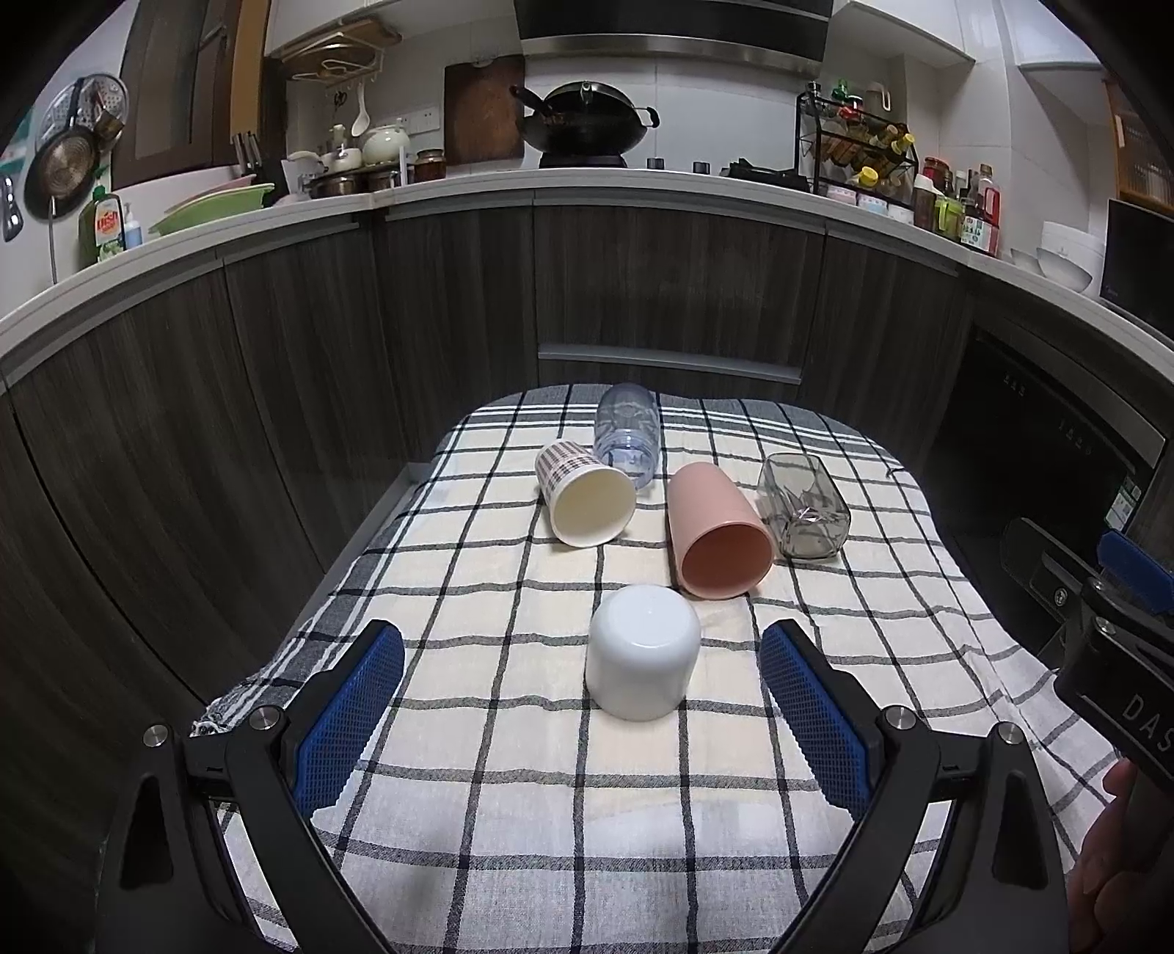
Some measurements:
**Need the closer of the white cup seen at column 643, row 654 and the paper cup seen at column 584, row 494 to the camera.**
white cup

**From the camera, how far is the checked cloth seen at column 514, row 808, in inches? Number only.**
8.1

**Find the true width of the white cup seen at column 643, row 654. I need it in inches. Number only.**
2.4

